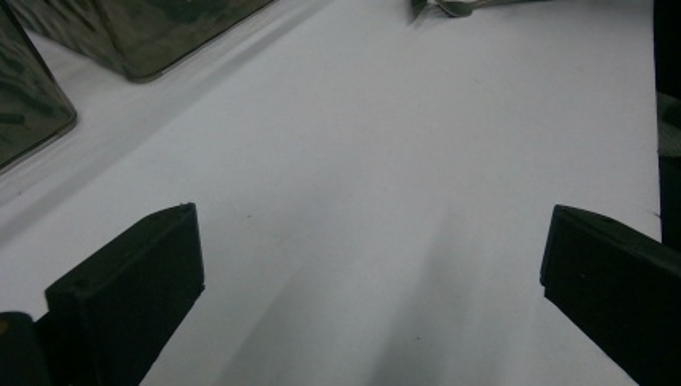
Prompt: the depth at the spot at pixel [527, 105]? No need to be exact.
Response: 21 cm

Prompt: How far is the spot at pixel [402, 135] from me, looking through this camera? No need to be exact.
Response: 18 cm

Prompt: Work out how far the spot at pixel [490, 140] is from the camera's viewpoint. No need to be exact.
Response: 19 cm

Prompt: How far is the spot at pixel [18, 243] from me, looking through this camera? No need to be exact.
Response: 13 cm

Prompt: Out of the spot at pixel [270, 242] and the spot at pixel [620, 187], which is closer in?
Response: the spot at pixel [270, 242]

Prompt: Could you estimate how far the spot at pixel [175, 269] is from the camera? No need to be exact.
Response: 7 cm

